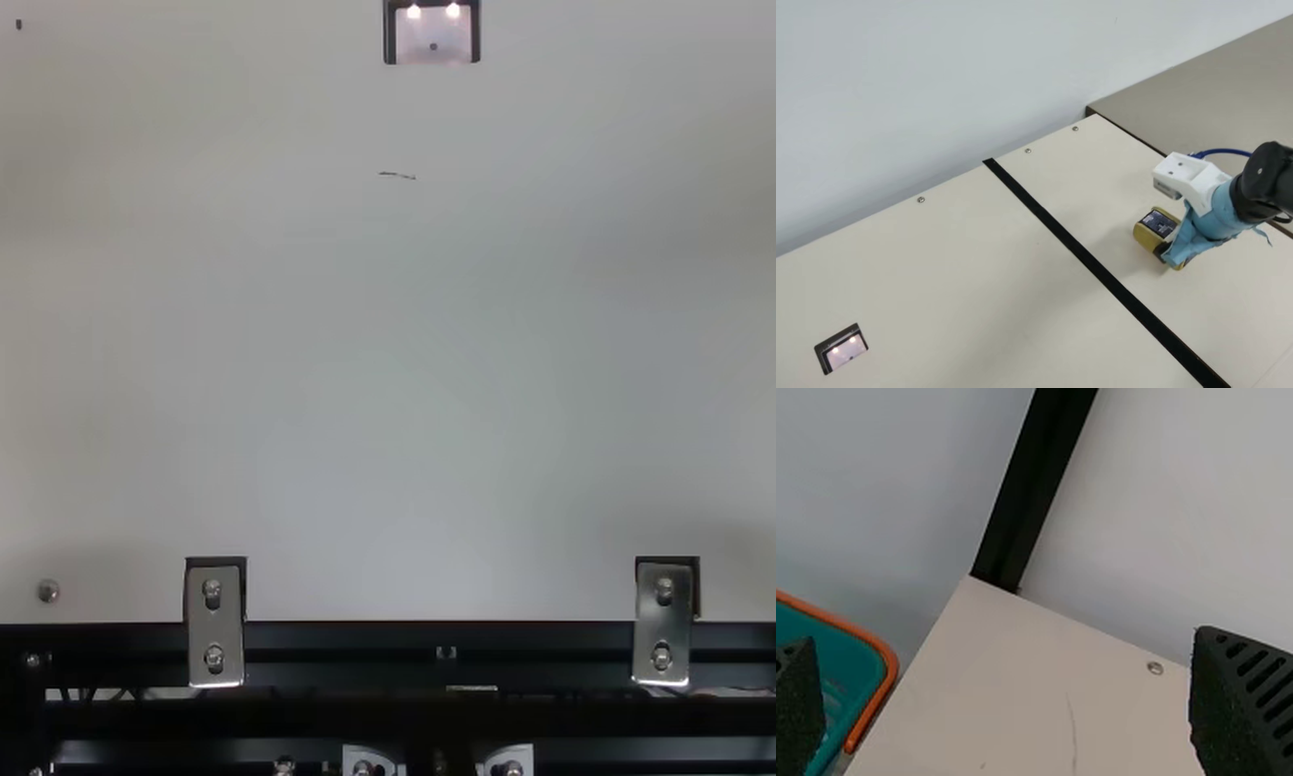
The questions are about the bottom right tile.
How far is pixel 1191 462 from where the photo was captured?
0.521 metres

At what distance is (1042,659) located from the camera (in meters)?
0.489

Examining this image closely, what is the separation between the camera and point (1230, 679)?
0.108m

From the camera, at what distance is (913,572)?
61.9 cm

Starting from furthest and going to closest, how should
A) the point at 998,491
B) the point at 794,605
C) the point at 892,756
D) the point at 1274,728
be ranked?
the point at 998,491
the point at 794,605
the point at 892,756
the point at 1274,728

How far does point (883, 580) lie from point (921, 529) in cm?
7.2

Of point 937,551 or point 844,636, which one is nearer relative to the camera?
point 844,636

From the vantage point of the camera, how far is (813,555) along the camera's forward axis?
63.4 centimetres

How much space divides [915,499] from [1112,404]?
7.17 inches

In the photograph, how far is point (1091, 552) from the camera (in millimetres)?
574

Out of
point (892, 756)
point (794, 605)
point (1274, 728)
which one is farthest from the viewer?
point (794, 605)

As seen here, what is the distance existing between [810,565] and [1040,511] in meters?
0.247

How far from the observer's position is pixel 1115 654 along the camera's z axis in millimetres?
526

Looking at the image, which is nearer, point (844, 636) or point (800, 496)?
point (844, 636)

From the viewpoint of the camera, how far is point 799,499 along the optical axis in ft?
1.988

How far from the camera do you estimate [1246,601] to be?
1.862 ft

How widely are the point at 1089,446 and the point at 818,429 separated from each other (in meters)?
0.221

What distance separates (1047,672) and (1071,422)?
0.575 feet

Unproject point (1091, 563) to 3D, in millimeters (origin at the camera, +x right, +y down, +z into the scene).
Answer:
(48, -15, 579)

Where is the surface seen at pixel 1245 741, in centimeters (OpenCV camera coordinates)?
(3.1, 2.4, 9.8)

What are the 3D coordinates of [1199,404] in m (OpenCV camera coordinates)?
(0.119, -0.127, 0.499)

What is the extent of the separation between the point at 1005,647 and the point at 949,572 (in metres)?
0.146
